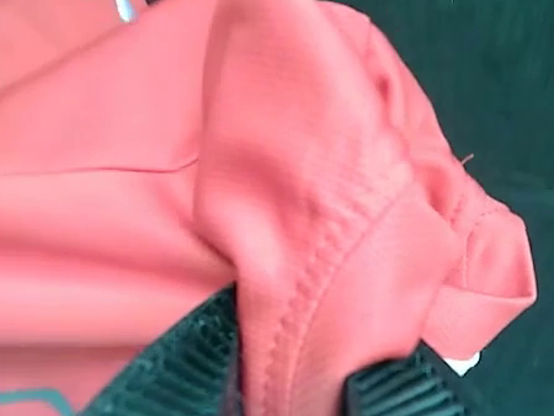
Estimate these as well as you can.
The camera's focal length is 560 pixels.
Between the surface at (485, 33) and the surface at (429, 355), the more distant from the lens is the surface at (485, 33).
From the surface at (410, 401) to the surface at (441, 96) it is 7 inches.
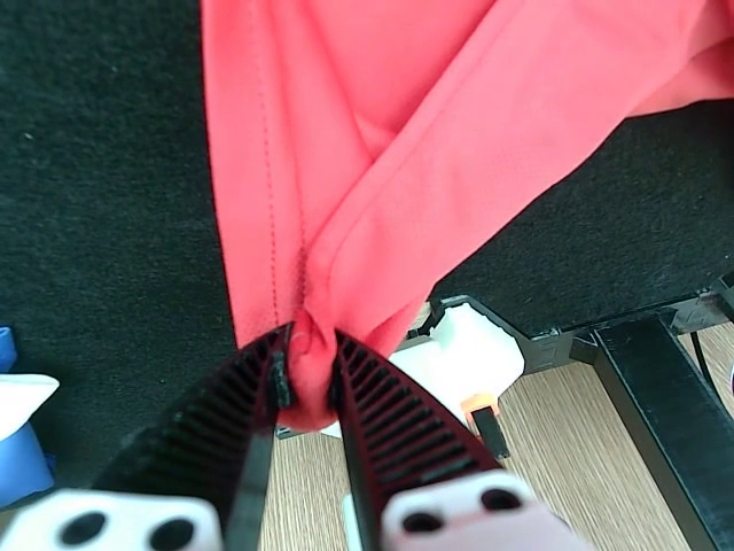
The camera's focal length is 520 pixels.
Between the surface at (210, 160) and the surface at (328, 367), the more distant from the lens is the surface at (210, 160).
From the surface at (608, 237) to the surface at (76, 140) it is 8 inches.
